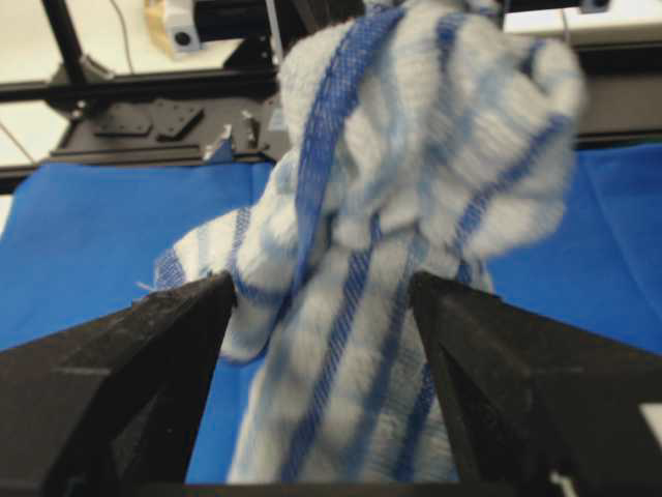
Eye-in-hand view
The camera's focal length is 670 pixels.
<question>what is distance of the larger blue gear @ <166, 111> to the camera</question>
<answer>This image doesn't seem to have a larger blue gear in it.</answer>
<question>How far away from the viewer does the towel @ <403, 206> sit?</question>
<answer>Depth: 14.2 cm.</answer>
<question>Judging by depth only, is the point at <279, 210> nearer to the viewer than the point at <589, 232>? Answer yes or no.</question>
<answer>Yes.</answer>
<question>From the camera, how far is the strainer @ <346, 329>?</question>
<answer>I can't spot any strainer.</answer>
